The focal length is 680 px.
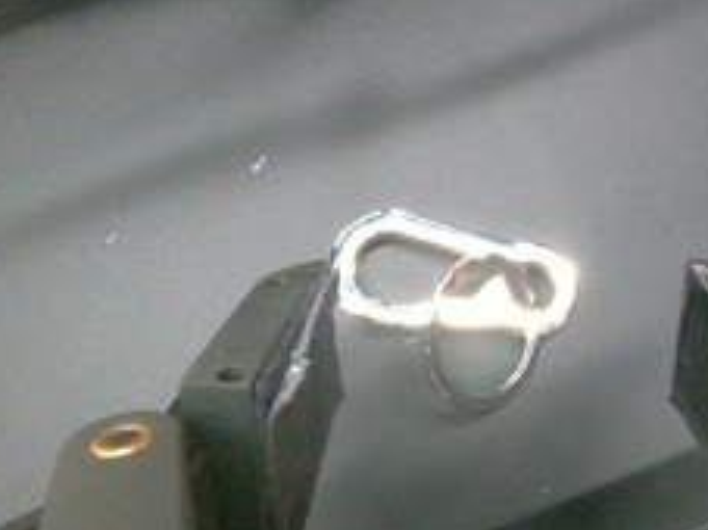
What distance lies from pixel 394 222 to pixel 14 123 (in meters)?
0.082

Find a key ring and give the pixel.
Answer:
[478,397]

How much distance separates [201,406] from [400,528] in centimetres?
7.5

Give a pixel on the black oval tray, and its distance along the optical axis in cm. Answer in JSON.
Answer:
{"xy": [92, 141], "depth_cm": 15.0}

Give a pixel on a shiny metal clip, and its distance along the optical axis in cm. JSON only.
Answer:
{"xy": [491, 275], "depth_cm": 13.9}

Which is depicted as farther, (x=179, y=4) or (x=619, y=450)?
(x=179, y=4)

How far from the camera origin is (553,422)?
13.4cm

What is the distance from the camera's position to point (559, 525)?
0.431ft

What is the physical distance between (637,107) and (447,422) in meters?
0.080

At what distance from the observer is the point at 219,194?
5.76 inches

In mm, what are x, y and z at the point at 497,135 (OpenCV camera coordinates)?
(31, -28, 145)

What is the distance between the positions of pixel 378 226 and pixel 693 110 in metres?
0.075

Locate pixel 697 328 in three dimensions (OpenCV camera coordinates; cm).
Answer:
(4.7, 0.9, 8.8)

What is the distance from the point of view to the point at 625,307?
0.137 metres

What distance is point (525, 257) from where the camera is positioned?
5.48 inches

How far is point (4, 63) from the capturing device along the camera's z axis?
15.4 cm

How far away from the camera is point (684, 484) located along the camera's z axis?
0.428ft

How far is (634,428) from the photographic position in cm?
13.3
